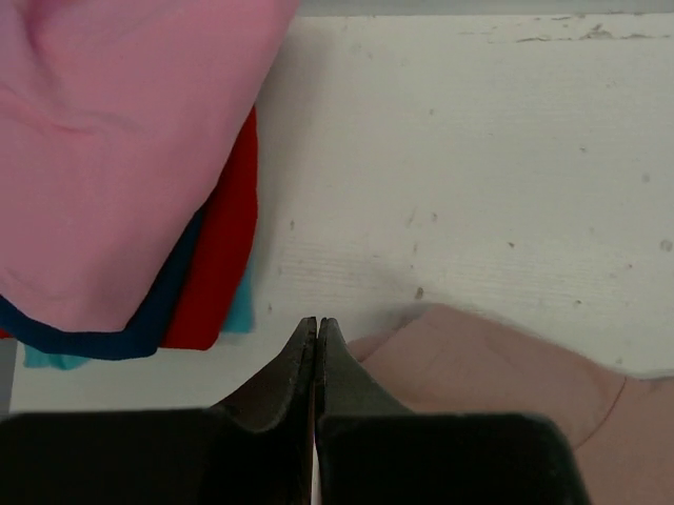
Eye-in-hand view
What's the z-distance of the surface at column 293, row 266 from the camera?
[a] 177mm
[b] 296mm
b
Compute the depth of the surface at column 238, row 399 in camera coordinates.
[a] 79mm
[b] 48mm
a
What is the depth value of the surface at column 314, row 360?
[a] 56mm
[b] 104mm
b
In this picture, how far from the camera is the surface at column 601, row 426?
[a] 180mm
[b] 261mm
b
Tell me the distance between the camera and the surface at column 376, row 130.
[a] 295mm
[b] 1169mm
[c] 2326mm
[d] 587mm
a
